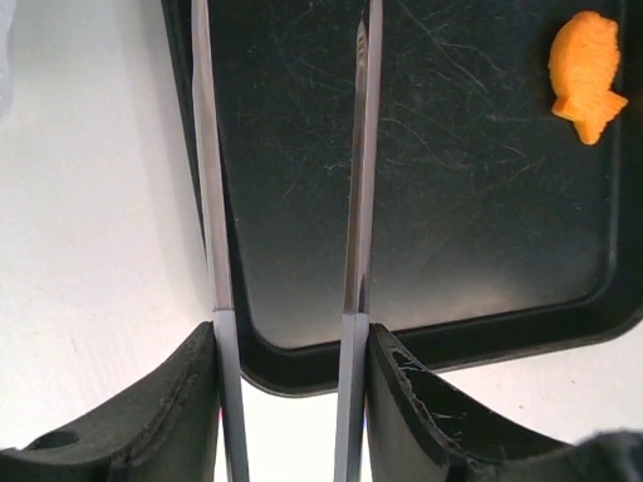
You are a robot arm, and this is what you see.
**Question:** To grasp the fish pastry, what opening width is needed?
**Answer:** 0.032 meters

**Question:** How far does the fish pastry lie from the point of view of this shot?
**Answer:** 0.262 meters

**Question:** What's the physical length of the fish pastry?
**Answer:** 0.066 meters

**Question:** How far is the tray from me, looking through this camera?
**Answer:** 0.297 meters

